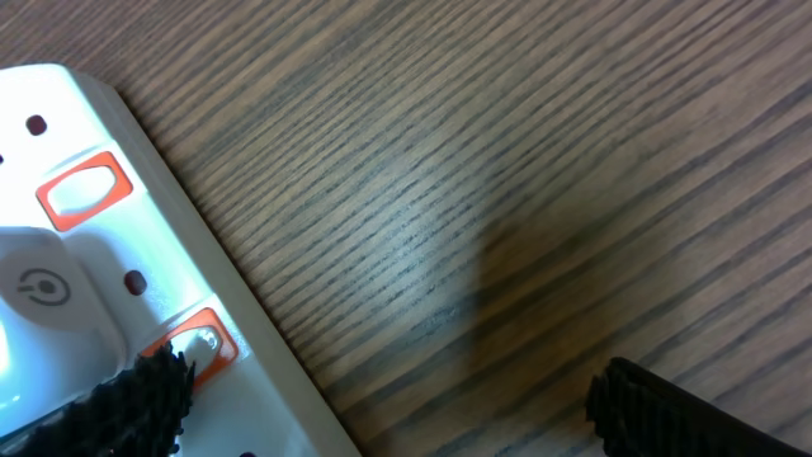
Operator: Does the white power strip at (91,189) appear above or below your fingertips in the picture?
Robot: above
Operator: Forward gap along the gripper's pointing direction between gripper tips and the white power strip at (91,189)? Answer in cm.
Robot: 3.4
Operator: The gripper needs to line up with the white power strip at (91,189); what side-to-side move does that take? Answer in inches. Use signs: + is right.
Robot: -3.4
